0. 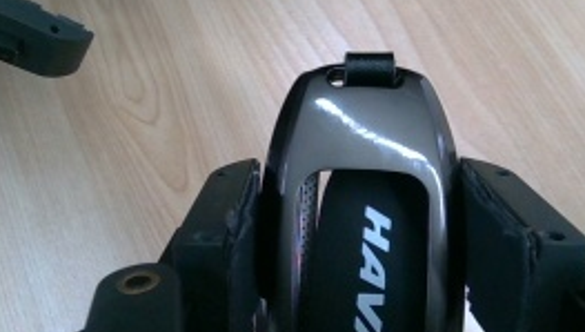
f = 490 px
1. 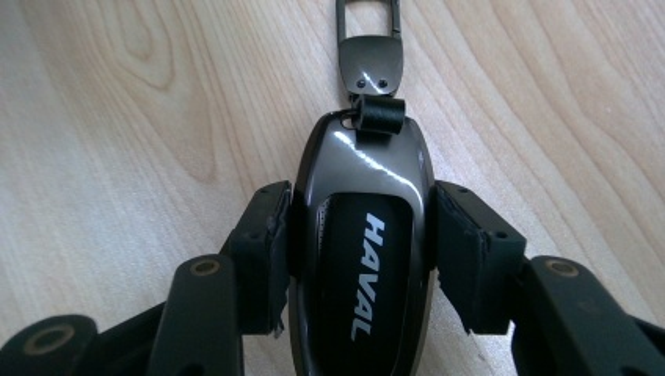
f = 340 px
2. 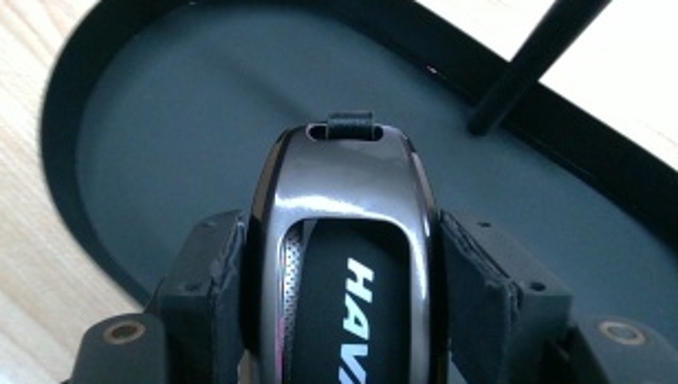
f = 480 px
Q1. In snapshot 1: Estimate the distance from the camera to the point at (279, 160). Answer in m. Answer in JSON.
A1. {"estimate_m": 0.115}

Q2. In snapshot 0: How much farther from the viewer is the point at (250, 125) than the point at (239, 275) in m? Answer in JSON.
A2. {"estimate_m": 0.150}

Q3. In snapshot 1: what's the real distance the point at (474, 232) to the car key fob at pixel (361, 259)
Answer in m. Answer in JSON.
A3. {"estimate_m": 0.027}

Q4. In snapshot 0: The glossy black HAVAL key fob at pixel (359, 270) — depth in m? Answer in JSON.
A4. {"estimate_m": 0.084}

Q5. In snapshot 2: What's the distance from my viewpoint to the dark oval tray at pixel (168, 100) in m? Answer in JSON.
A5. {"estimate_m": 0.208}

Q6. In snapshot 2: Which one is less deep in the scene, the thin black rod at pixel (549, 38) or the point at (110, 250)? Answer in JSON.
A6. {"estimate": "thin black rod at pixel (549, 38)"}

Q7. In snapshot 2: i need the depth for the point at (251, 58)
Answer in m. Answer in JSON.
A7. {"estimate_m": 0.217}

